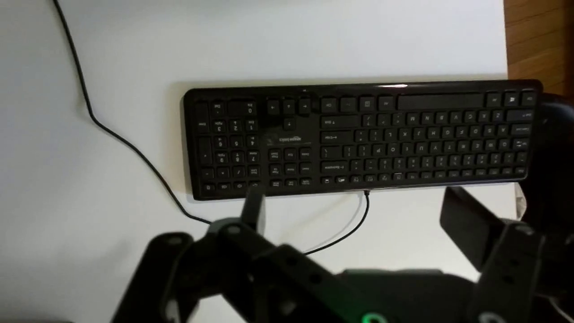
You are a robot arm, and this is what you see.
The depth of the keys at (447, 133) is 42.5 centimeters.
In camera coordinates, the surface at (450, 101) has a depth of 41.3 centimeters.
Seen from the camera, the surface at (113, 160) lies at a depth of 40.8 centimeters.
The picture puts the surface at (159, 207) at a depth of 43.4 centimeters.
